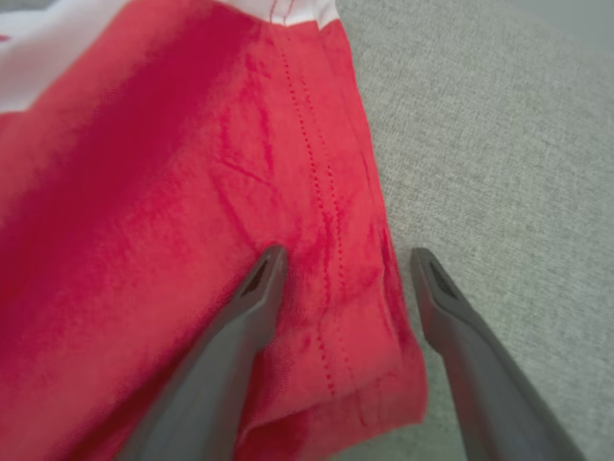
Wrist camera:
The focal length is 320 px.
Prompt: Range to the grey cushion at (566, 193)?
Response: Around 11.6 cm

Prompt: Range to the spot at pixel (612, 286)?
Response: Around 10.6 cm

Prompt: Range to the spot at pixel (475, 410)?
Response: Around 5.8 cm

Prompt: Range to the spot at pixel (319, 112)?
Response: Around 11.8 cm

Prompt: Range to the spot at pixel (527, 138)?
Response: Around 12.2 cm

Prompt: Range to the spot at pixel (389, 82)?
Response: Around 12.7 cm

Prompt: From the camera, how far is the spot at pixel (581, 384)?
Response: Around 9.7 cm

